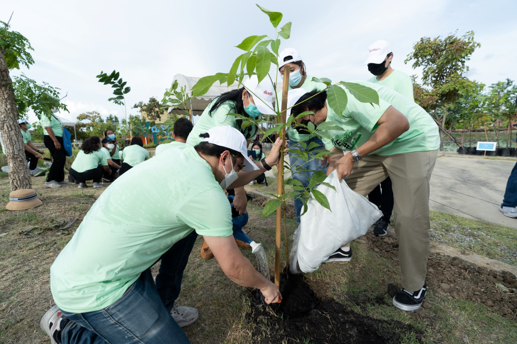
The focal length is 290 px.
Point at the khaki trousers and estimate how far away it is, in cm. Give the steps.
Position in the image: (405, 205)
Edges: (390, 156), (421, 287)
Size in the image = √((421 - 390)² + (287 - 156)²) = 135 px
Actual size ≈ 79.9 cm
Distance from the camera = focal length · actual size / size in the image = 290 · 79.9 / 135 = 171.6 cm
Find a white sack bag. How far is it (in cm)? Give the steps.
Position in the image: (331, 225)
Edges: (290, 270), (359, 194)
Size in the image = √((359 - 290)² + (270 - 194)²) = 103 px
Actual size ≈ 56.7 cm
Distance from the camera = focal length · actual size / size in the image = 290 · 56.7 / 103 = 159.6 cm
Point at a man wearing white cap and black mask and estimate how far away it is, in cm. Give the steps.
Position in the image: (400, 87)
Edges: (383, 235), (386, 42)
Size in the image = √((386 - 383)² + (235 - 42)²) = 193 px
Actual size ≈ 168.1 cm
Distance from the camera = focal length · actual size / size in the image = 290 · 168.1 / 193 = 252.6 cm
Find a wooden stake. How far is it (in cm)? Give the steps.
Position in the image: (280, 178)
Edges: (276, 283), (285, 68)
Size in the image = √((285 - 276)² + (283 - 68)²) = 215 px
Actual size ≈ 117.3 cm
Distance from the camera = focal length · actual size / size in the image = 290 · 117.3 / 215 = 158.2 cm
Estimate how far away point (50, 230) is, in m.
2.85
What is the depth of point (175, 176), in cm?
118.5
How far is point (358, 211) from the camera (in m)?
1.62
